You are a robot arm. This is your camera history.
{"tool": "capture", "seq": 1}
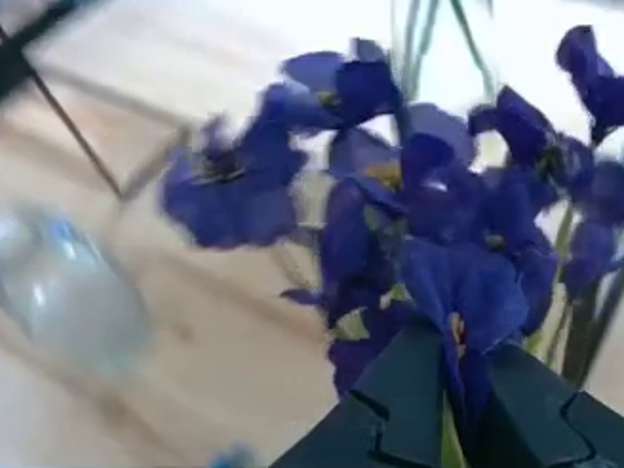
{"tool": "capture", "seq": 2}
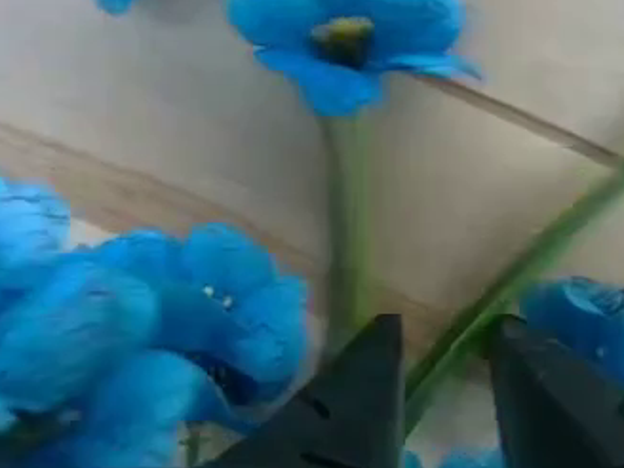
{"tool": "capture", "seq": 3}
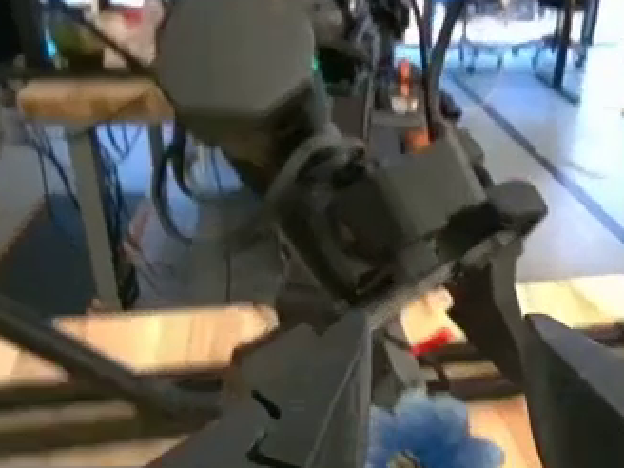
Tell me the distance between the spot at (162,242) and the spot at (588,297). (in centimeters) Close to 180.5 cm.
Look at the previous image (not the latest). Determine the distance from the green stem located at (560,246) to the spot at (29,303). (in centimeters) Somewhere around 7.5 cm.
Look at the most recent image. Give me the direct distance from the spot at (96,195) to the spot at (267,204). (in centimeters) Estimated: 132.7 cm.
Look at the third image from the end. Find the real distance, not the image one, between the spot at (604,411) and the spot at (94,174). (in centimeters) Straight line: 57.7 cm.
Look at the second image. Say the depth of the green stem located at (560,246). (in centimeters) 9.7 cm from the camera.
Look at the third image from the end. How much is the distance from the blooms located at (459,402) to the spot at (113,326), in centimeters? 36.4 cm
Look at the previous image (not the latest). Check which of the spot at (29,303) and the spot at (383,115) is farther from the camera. the spot at (383,115)
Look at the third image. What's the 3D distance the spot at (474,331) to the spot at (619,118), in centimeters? They're about 414.3 cm apart.
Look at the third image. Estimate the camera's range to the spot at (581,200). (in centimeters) Depth: 282.5 cm.
